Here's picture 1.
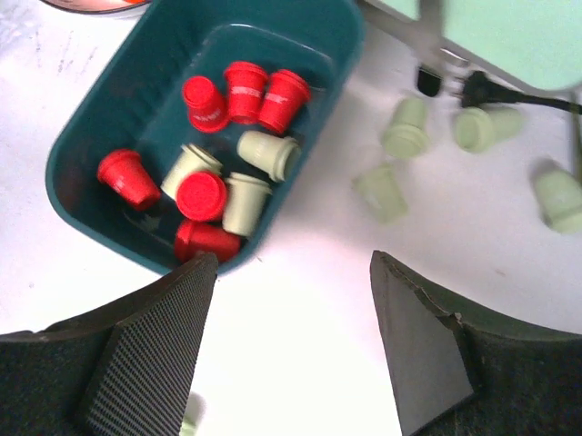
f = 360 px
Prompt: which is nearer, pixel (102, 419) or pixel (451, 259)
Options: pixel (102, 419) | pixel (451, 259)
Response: pixel (102, 419)

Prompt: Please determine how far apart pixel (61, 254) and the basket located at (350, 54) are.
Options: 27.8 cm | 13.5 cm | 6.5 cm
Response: 27.8 cm

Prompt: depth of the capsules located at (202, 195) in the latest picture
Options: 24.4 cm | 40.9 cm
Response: 24.4 cm

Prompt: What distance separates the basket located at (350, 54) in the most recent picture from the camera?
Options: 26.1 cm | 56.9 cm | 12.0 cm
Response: 26.1 cm

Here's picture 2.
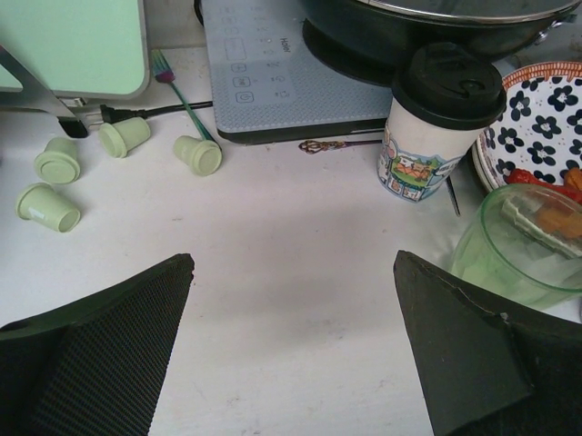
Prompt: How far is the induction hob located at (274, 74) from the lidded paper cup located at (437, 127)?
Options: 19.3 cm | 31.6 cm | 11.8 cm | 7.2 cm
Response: 19.3 cm

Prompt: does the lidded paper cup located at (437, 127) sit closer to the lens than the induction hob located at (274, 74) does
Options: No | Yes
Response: Yes

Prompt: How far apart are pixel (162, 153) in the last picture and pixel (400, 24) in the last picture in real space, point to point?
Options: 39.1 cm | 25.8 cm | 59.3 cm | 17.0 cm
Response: 25.8 cm

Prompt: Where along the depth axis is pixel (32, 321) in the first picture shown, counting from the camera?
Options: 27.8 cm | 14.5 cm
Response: 27.8 cm

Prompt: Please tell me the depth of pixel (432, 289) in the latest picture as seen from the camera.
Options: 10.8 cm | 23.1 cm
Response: 10.8 cm

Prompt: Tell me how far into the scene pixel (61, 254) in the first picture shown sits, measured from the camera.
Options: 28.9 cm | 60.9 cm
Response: 28.9 cm

